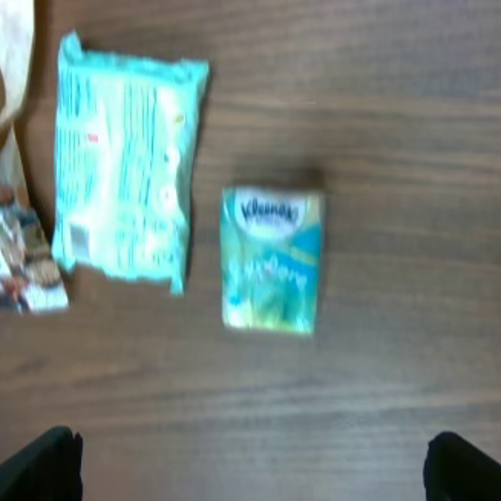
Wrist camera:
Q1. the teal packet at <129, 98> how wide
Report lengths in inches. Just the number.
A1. 2.8

